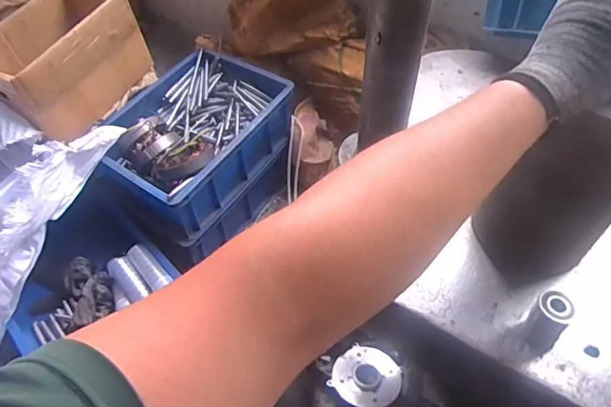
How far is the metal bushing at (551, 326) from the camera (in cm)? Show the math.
Opposite edges: (564, 294), (529, 347)
Actual size ≈ 6.6 cm
Apparent size = √((564 - 529)² + (347 - 294)²) = 64 px
Focal length ≈ 470 px
Distance from the camera = focal length × actual size / apparent size = 470 × 6.6 / 64 = 48.5 cm
